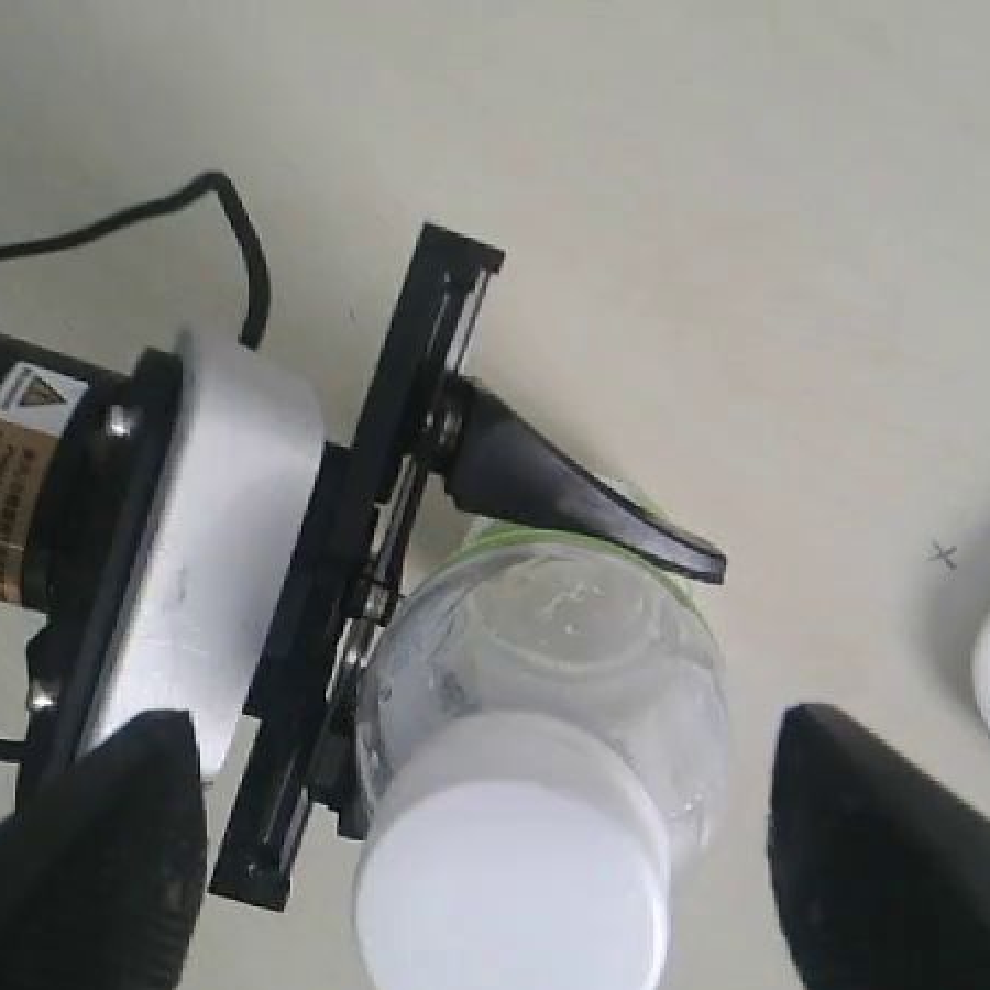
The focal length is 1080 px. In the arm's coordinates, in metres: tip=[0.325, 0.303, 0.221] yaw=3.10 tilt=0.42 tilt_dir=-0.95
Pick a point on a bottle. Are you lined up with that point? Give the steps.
Bottle: pixel (542, 716)
Spot straight below the gripper: (531, 742)
Offset right in the picture ≈ 0.000 m
Offset up in the picture ≈ 0.000 m
Picture right, in the arm's axes = (cos(yaw), sin(yaw)) = (cos(3.10), sin(3.10)) = (-0.999, 0.042)
Picture up, in the arm's axes = (-sin(yaw), cos(yaw)) = (-0.042, -0.999)
Move = offset right · picture right + offset up · picture up = 0.000 · (-0.999, 0.042) + 0.000 · (-0.042, -0.999) = (0.000, 0.000) m
New position = tip + move = (0.325, 0.303) + (0.000, 0.000) = (0.325, 0.303) m
Length of the move = √(0.000² + 0.000²) = 0.000 m
Lined up (within 0.02 m)? 0.000 < 0.02, so yes
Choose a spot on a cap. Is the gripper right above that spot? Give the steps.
Cap: pixel (513, 867)
Spot straight below the gripper: (531, 742)
Offset right in the picture ≈ 0.001 m
Offset up in the picture ≈ -0.014 m
Picture right, in the arm's axes = (cos(yaw), sin(yaw)) = (cos(3.10), sin(3.10)) = (-0.999, 0.042)
Picture up, in the arm's axes = (-sin(yaw), cos(yaw)) = (-0.042, -0.999)
Move = offset right · picture right + offset up · picture up = 0.001 · (-0.999, 0.042) + (-0.014) · (-0.042, -0.999) = (0.000, 0.014) m
New position = tip + move = (0.325, 0.303) + (0.000, 0.014) = (0.325, 0.317) m
Length of the move = √(0.000² + 0.014²) = 0.014 m
Lined up (within 0.02 m)? 0.014 < 0.02, so yes
